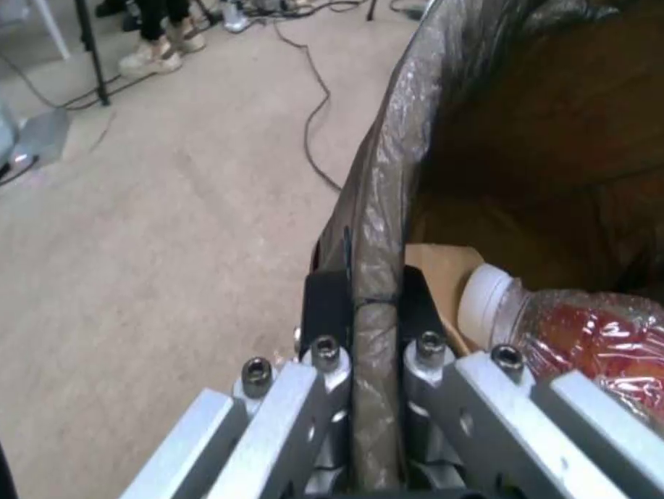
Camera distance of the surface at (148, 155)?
around 44.4 inches
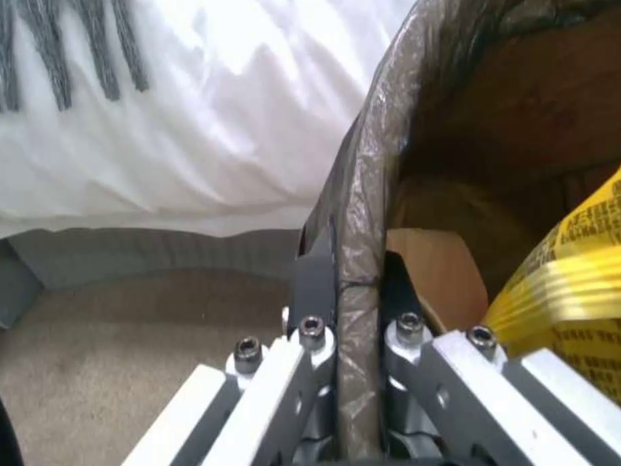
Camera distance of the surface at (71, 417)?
around 22.3 inches
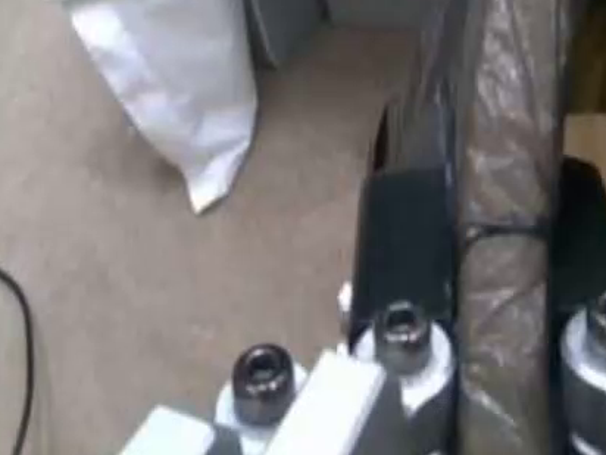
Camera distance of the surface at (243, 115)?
around 31.4 inches
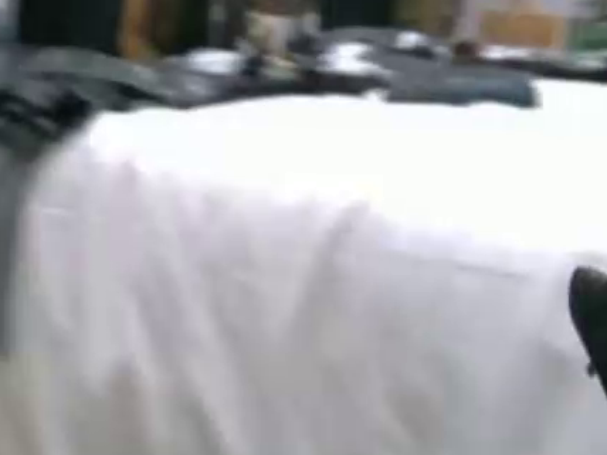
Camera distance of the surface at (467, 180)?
around 14.8 inches
